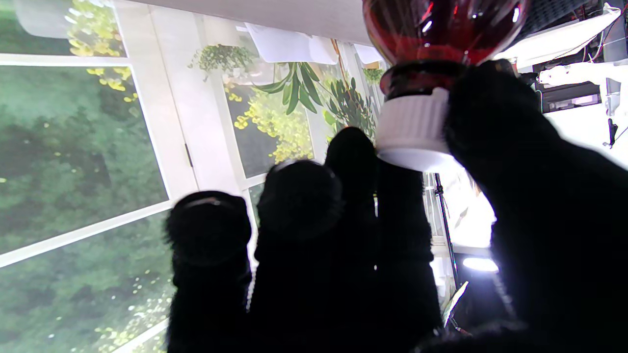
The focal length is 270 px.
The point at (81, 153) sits 0.33 metres from the camera.
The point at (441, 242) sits 1.23 metres from the camera.
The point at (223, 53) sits 0.47 metres from the camera.
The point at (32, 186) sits 0.30 metres from the camera.
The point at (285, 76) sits 0.59 metres from the camera.
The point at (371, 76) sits 0.93 metres from the camera.
